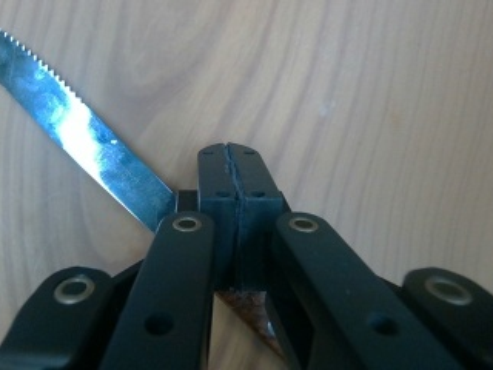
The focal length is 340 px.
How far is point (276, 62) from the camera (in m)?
0.111
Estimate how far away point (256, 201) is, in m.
0.078
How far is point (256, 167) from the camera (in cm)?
9.0
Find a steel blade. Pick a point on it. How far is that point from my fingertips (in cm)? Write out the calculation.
Where the fingertips would meet: pixel (231, 191), depth ≈ 11.2 cm
Steel blade: pixel (67, 119), depth ≈ 10.9 cm
Ahead = object depth − fingertip depth = 10.9 − 11.2 = -0.3 cm
Right of the fingertips ≈ -5.4 cm
Down from the fingertips ≈ -2.3 cm
Straight-line distance = √(ahead² + right² + down²) = √((-0.3)² + (-5.4)² + (-2.3)²) = 5.9 cm
